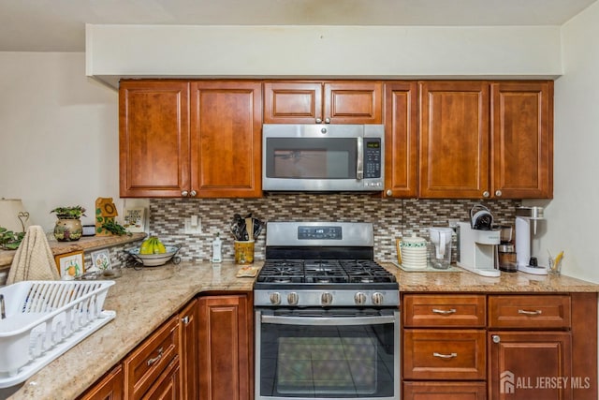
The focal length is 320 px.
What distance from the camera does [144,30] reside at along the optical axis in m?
1.96

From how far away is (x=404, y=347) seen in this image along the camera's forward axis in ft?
5.65

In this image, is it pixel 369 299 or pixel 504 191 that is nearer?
pixel 369 299

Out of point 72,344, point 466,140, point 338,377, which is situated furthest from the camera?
point 466,140

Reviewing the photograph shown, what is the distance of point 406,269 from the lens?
82.1 inches

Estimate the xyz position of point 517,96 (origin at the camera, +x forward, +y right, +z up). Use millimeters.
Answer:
(2029, 1384, 655)

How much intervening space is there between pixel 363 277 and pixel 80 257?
1602 millimetres

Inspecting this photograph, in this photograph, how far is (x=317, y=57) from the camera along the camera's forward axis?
6.47ft

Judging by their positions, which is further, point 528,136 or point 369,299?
point 528,136

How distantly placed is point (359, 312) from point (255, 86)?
1490mm

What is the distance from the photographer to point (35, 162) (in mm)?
2346

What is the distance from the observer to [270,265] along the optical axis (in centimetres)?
211

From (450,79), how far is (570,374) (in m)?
1.79

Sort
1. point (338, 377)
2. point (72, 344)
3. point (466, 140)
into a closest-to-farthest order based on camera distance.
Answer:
point (72, 344) < point (338, 377) < point (466, 140)

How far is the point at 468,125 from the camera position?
2.02 m

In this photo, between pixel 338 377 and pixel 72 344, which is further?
pixel 338 377

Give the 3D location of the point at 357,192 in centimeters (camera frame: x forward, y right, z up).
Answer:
(214, 39, 5)

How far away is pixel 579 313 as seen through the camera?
172cm

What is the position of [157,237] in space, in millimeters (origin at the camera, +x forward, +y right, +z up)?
(2383, -1059, -280)

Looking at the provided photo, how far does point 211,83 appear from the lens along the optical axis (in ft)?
6.63

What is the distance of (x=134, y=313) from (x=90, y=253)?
887mm

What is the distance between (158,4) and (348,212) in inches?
68.5

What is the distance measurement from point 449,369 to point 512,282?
0.60m
